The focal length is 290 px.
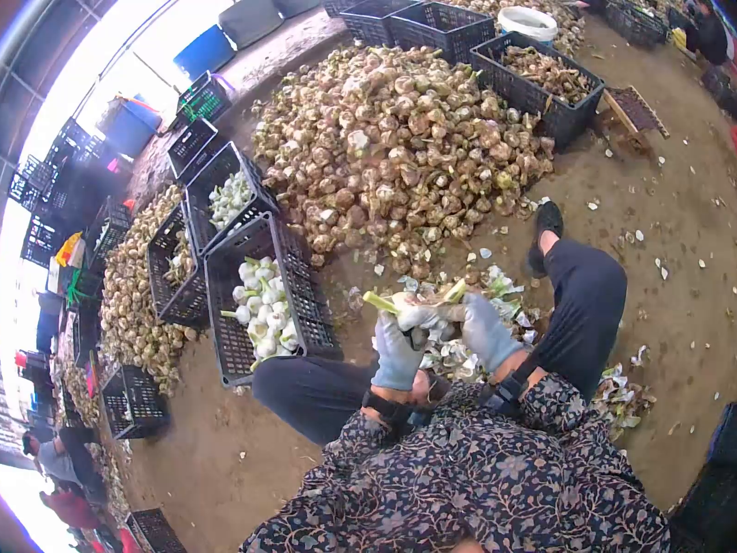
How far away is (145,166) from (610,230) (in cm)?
295.4

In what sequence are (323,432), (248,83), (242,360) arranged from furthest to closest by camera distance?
(248,83) > (242,360) > (323,432)

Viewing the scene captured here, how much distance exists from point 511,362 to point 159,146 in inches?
101.73

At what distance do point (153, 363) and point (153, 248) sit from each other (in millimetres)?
531

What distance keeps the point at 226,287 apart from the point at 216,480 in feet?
2.74

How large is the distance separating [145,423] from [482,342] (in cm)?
144.7

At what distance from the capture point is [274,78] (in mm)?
1357

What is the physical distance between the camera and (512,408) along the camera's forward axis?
1.124 feet

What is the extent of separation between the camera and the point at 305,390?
51.7 cm

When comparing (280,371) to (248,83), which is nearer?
(280,371)

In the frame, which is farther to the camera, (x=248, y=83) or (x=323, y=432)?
(x=248, y=83)

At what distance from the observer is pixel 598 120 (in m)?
0.71

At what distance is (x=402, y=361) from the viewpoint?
15.75 inches

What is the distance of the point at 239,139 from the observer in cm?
130.1

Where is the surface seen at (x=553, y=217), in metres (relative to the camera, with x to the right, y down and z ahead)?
(0.513, -0.162, 0.657)

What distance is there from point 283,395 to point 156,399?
994 mm

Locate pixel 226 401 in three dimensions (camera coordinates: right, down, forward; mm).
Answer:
(-571, 501, 954)

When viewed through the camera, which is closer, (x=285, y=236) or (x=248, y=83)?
(x=285, y=236)

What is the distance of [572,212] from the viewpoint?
0.70 meters

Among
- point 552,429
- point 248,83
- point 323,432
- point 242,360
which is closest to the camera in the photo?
point 552,429

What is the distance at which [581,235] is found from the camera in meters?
0.69

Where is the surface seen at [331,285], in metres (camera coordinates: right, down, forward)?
(-0.118, 0.028, 0.911)

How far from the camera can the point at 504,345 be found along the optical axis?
0.35 meters
